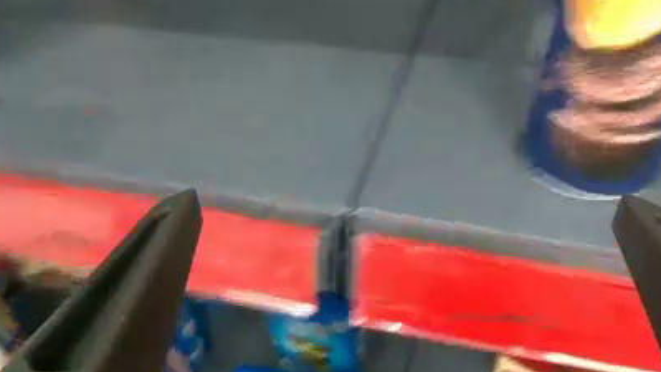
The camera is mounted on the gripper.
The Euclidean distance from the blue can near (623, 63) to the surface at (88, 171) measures 0.230m.
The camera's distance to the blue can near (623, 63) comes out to 0.190m.
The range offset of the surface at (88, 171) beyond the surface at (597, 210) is 0.038m.
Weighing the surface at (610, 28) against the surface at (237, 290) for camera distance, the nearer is the surface at (610, 28).
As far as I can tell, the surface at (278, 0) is 0.378m from the camera.
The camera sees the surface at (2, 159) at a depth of 0.270m.
